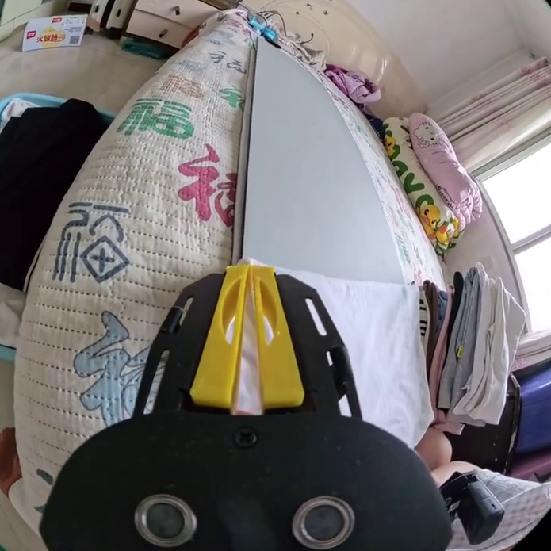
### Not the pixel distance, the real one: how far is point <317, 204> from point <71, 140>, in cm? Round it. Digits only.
48

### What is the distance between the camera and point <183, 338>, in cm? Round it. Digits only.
8

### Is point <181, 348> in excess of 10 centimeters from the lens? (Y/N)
N

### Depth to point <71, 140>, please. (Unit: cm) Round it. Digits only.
26

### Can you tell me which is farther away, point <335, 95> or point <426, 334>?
point <335, 95>

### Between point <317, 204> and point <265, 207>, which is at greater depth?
point <317, 204>

